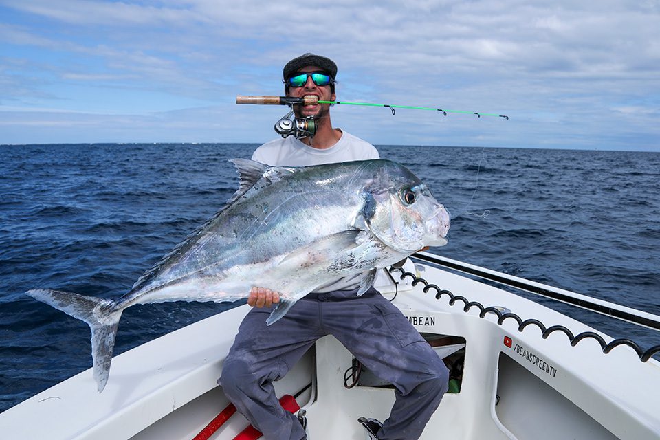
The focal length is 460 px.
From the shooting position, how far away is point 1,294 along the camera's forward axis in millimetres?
6977

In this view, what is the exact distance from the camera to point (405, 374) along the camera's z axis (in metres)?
2.70

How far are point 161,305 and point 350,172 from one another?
5.41 m

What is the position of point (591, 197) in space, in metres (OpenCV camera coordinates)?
(11.17, -0.95, 19.80)

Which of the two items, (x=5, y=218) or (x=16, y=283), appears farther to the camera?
(x=5, y=218)

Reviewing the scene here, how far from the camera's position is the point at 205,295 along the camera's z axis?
2379 mm

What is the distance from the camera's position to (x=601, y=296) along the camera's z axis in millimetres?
7629

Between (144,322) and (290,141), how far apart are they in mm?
4050

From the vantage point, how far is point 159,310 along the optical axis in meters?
6.64

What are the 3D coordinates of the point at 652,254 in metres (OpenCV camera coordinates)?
(7.23, 0.76, 10.38)

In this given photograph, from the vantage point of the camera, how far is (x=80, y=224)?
39.5ft

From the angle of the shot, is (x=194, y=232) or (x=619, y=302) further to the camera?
(x=619, y=302)

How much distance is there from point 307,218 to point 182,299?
0.81m

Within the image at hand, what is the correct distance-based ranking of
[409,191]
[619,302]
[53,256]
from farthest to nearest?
[53,256] > [619,302] > [409,191]

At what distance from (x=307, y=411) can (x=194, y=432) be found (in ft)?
2.81

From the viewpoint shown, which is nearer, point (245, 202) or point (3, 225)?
point (245, 202)

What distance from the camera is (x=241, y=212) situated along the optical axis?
2406 millimetres

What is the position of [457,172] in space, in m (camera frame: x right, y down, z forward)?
(8.03, -2.96, 29.17)

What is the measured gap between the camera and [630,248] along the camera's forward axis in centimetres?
1085

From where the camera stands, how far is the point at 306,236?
2.26 meters

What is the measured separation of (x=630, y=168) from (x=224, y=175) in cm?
3955

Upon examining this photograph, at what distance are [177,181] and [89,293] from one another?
17.5 metres

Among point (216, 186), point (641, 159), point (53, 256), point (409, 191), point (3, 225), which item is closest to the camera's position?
point (409, 191)
